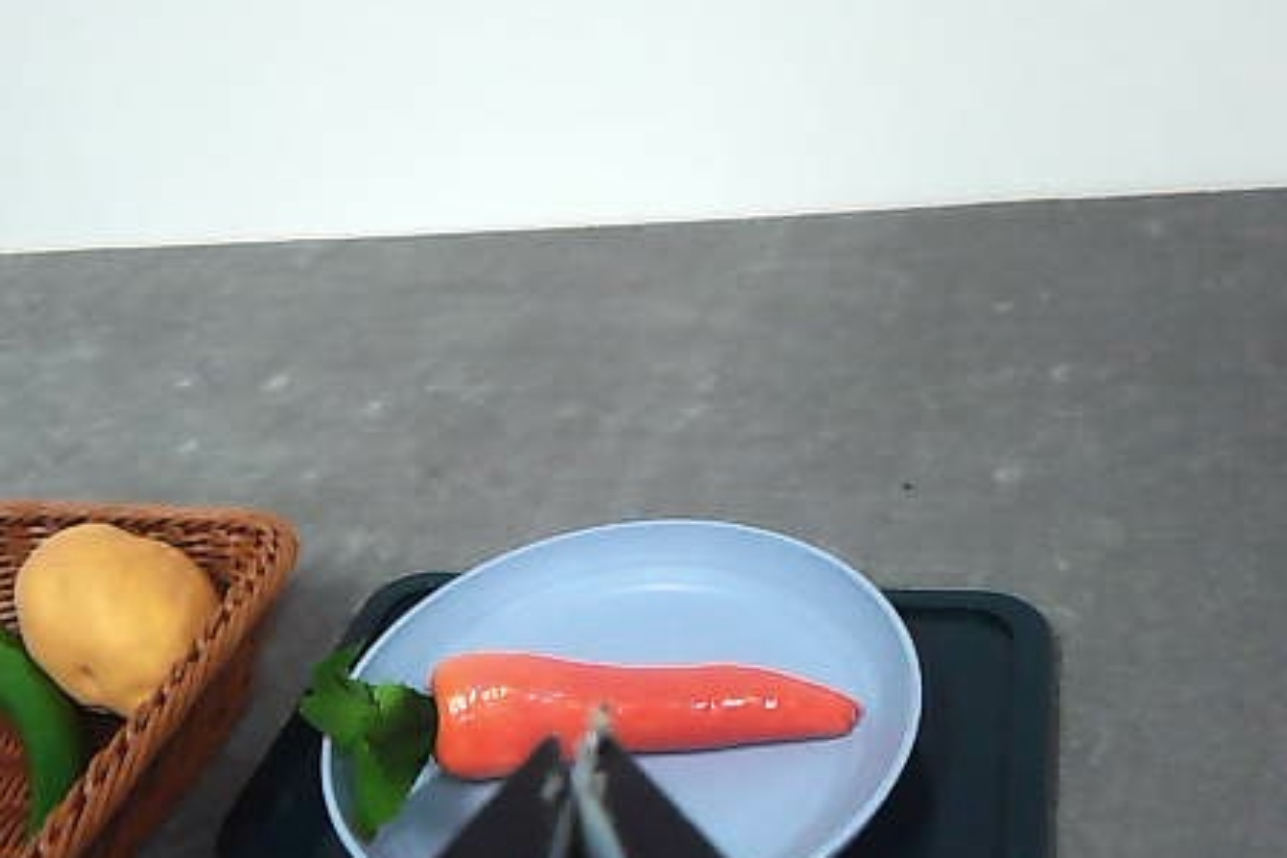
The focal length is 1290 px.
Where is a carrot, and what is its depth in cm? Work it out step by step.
Position in the image: (505, 703)
Edge pixels: (437, 720), (798, 678)
Apparent size = √((798 - 437)² + (720 - 678)²) = 363 px
True size ≈ 11.5 cm
Depth = focal length · true size / apparent size = 1290 · 11.5 / 363 = 40.9 cm
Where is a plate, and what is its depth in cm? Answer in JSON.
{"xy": [652, 588], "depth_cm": 48.3}
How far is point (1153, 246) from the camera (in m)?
0.653
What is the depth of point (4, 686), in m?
0.467
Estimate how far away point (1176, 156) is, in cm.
68.5
